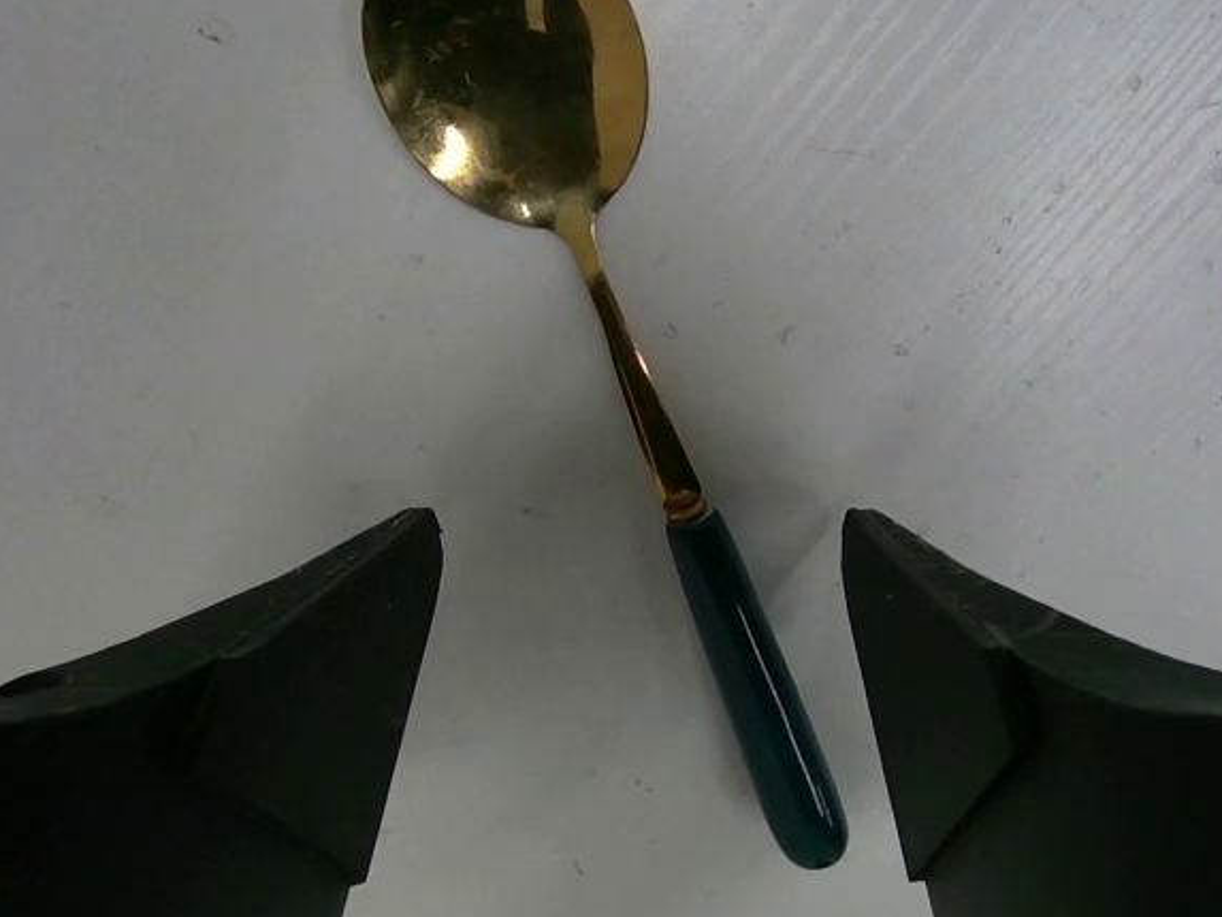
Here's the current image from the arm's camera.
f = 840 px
- depth reading for the dark green handle: 164 millimetres
- the dark green handle span across: 14 millimetres
